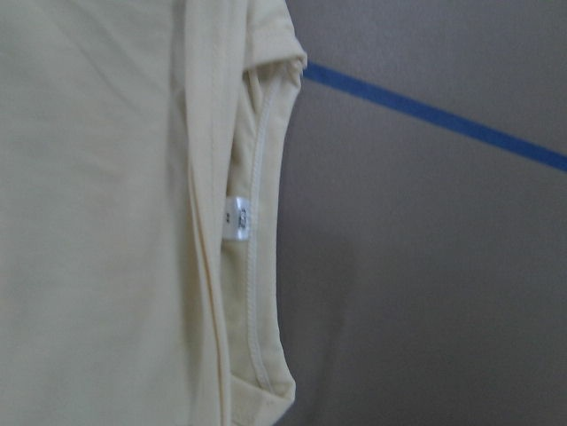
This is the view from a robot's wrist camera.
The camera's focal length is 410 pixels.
Input: Distance from the spot at pixel [303, 313] to the spot at pixel [148, 406] in cm? Roughly is fine. Say it as you would aloud.
Output: eight centimetres
Input: Estimate the camera's range to the spot at pixel [420, 255]. I need it in cm. Roughly is fine. Say it as you would aloud.
Output: twenty-three centimetres
Input: Distance from the spot at pixel [495, 196] to the spot at pixel [267, 216] in cm? Roughly is fine. Say it as you would aloud.
Output: fourteen centimetres
Input: In the actual world, the spot at pixel [420, 255] is how far from the spot at pixel [403, 390] in cm? Roughly is fine. Say it as you would aloud.
Output: seven centimetres
Input: For the spot at pixel [148, 406] and the spot at pixel [499, 207], whose distance to the camera is larger?
Output: the spot at pixel [499, 207]
Input: Need depth of the spot at pixel [303, 313] from the camera. I need it in cm. Roughly is fine. Say it as you would aloud.
Output: twenty-one centimetres
Input: how far behind the spot at pixel [267, 216], depth-wise, is the spot at pixel [495, 196] in cm? Roughly is fine. Say it as you would aloud.
Output: three centimetres
Input: Is the spot at pixel [403, 390] at less than 10 centimetres from the camera? Answer yes or no.
Output: no
